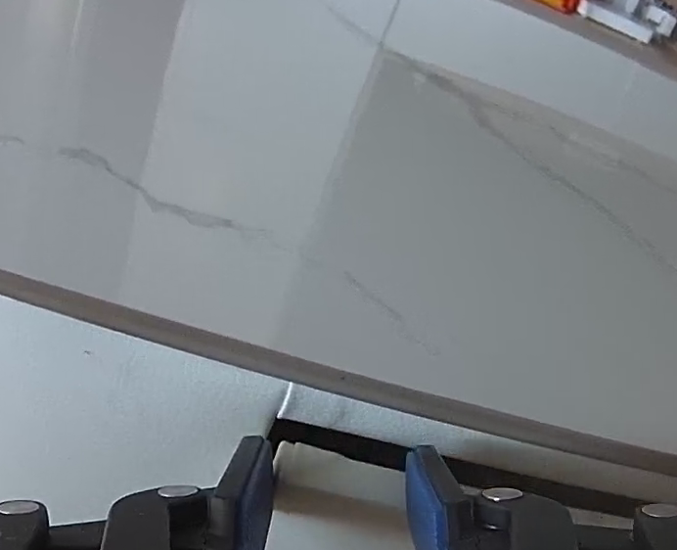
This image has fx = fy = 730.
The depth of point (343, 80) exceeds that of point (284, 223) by 10 centimeters.
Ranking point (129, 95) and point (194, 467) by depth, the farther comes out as point (129, 95).
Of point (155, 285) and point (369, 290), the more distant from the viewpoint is point (369, 290).
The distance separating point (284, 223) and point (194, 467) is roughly 7 centimeters.
